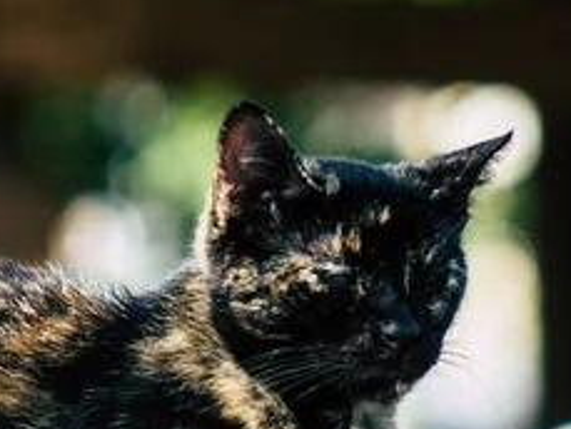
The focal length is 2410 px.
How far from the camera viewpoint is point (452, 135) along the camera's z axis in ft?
75.2

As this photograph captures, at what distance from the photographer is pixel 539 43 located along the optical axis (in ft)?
26.3

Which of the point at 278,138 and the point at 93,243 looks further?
the point at 93,243

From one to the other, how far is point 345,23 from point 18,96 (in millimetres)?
1073

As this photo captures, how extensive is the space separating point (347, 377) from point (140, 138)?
1160 centimetres

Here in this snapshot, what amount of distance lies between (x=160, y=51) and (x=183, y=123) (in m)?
9.58

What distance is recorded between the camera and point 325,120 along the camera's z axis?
18.1 metres

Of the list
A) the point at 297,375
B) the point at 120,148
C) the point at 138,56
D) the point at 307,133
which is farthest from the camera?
the point at 307,133

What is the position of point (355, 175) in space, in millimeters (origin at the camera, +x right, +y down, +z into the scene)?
(96, -53, 3338)

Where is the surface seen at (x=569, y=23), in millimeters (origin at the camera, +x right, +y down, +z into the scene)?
(942, -631, 8063)

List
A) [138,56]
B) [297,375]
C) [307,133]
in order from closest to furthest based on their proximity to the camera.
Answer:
[297,375] < [138,56] < [307,133]

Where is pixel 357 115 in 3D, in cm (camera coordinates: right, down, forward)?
(58, -79, 1939)

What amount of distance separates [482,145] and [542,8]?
15.0 feet

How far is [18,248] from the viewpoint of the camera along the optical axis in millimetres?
7658

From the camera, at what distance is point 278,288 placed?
128 inches

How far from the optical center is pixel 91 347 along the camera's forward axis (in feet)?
10.8

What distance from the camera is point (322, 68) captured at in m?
7.77

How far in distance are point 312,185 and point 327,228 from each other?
6cm

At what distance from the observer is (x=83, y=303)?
3.42 meters

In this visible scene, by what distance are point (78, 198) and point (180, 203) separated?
331cm

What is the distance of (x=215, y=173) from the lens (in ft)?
11.0

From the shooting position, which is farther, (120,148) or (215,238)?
(120,148)
